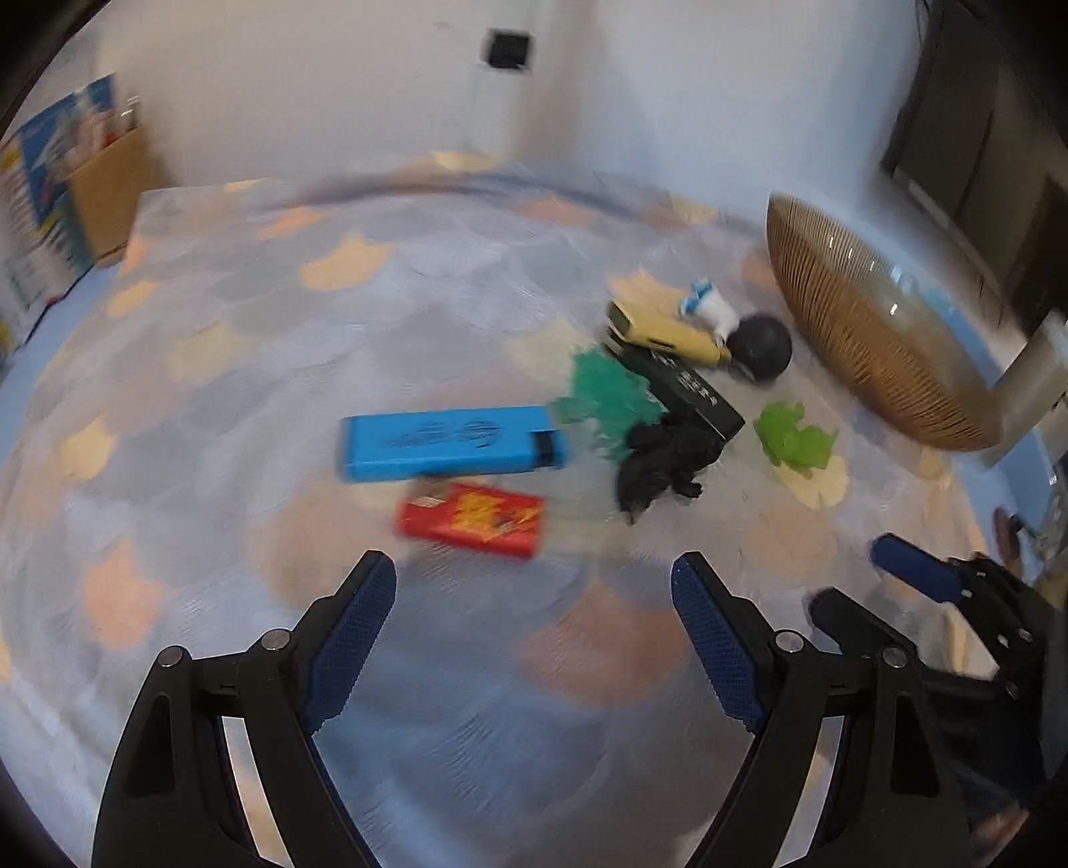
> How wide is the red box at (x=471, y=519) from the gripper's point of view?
2.1 cm.
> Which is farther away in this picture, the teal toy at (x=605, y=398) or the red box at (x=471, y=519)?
The teal toy.
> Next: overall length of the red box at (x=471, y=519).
4.6 cm.
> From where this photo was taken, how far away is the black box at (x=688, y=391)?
17.6 cm.
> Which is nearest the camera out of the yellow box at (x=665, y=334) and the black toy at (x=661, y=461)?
The black toy.
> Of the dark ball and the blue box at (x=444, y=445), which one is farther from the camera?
The dark ball.
